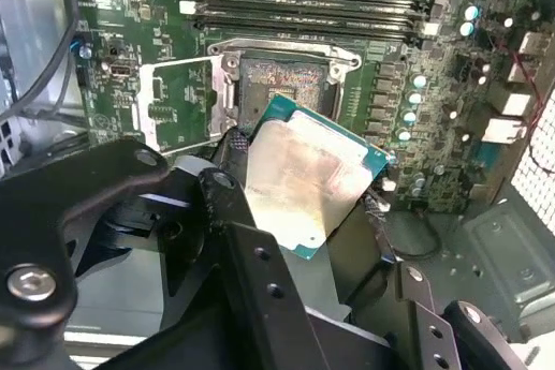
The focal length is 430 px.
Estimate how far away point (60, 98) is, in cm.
32.0
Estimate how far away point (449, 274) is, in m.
0.30
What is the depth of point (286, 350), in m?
0.07
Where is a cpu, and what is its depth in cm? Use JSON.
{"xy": [302, 183], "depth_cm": 14.4}
